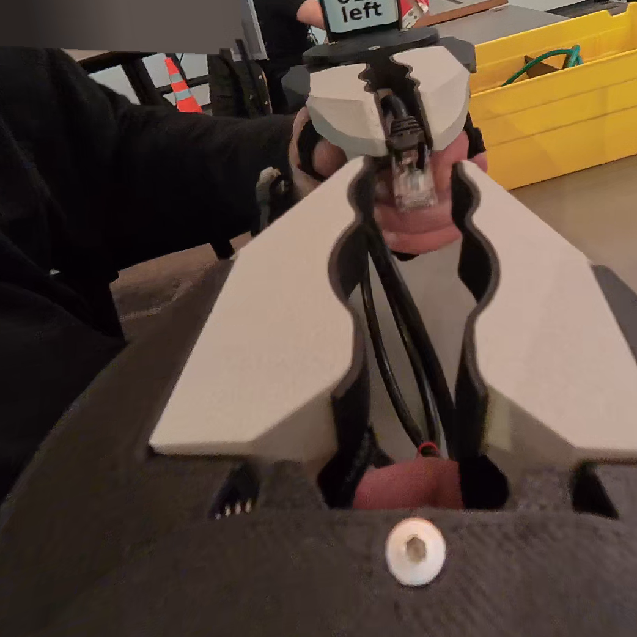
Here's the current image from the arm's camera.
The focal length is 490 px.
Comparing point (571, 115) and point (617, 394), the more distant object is point (571, 115).
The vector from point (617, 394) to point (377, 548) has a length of 39 mm.
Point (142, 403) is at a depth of 78 mm.
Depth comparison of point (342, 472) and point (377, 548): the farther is point (342, 472).
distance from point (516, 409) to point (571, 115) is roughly 405 mm
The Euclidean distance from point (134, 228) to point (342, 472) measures 273 mm.
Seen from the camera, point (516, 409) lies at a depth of 68 mm.
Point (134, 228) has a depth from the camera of 412 mm.
